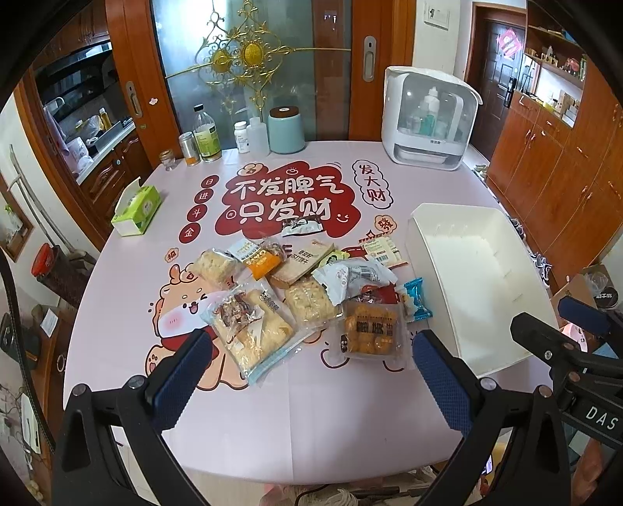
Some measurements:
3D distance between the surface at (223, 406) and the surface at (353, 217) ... 432mm
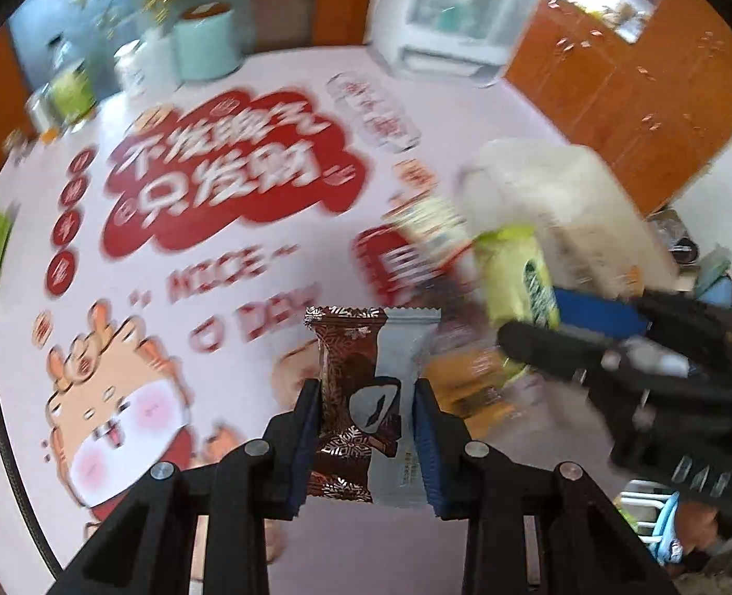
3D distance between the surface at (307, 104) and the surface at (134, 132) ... 260mm
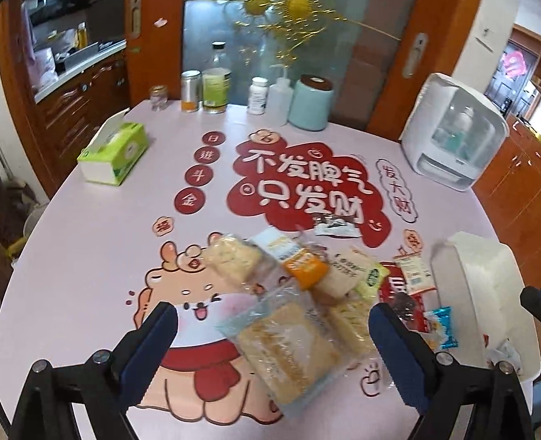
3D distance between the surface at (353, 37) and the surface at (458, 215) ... 559mm
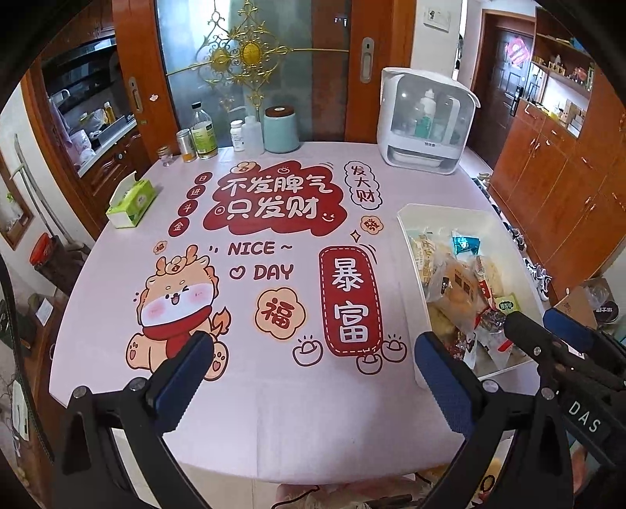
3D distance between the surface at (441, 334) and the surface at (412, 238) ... 181mm
